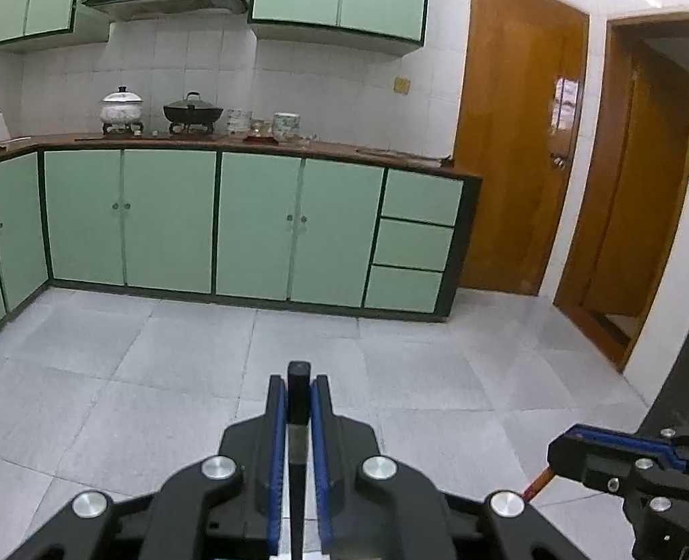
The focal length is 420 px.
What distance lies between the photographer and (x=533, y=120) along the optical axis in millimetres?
2275

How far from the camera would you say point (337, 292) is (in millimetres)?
1996

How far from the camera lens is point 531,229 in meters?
2.574

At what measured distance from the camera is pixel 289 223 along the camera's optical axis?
1.834 metres

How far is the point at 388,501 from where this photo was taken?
70 mm

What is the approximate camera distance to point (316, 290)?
1986mm

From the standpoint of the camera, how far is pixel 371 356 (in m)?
1.770

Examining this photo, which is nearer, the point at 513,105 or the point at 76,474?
the point at 76,474

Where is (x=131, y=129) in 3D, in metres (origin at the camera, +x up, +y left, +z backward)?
(0.774, 1.052, -1.789)

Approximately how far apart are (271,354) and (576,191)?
86.63 inches

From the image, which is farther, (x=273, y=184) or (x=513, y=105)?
(x=513, y=105)

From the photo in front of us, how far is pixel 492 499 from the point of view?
0.067 metres

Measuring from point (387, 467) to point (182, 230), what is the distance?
189.3cm

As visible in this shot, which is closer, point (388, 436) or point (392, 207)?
point (388, 436)

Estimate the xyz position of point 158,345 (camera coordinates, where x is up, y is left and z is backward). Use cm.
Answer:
(-26.9, 75.9, -156.5)

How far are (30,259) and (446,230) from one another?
2028mm

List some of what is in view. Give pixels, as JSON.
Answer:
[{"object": "black chopstick", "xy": [296, 494]}]

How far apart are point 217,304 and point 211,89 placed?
3.879 ft
